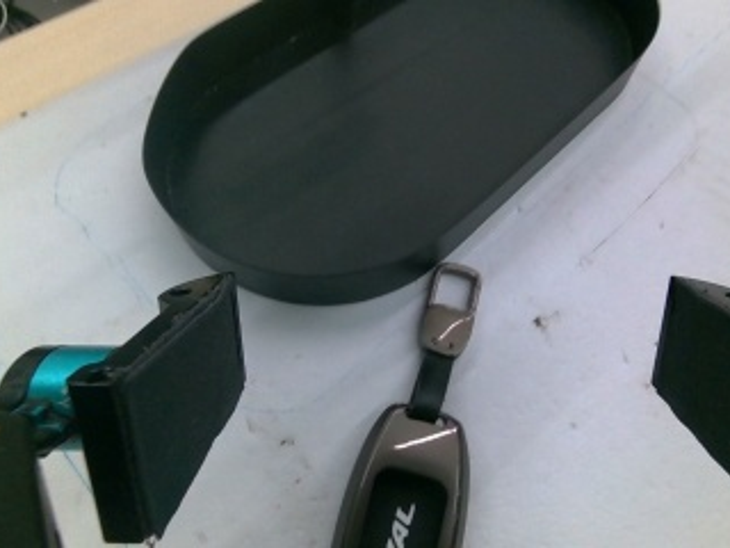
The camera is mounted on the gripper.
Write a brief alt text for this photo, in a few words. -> Gripper above key fob and black tray
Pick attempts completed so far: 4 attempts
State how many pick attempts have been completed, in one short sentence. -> So far, 4 attempts have been completed.
Range to pixel (491, 339)? Tell me briefly. -> 8.0 in, roughly.
For this image, is the tray at (395, 126) less than 20 in away from the camera? -> yes
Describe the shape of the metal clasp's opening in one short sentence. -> The clasp's opening is roughly rectangular with rounded corners.
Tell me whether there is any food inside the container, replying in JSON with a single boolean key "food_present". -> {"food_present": false}
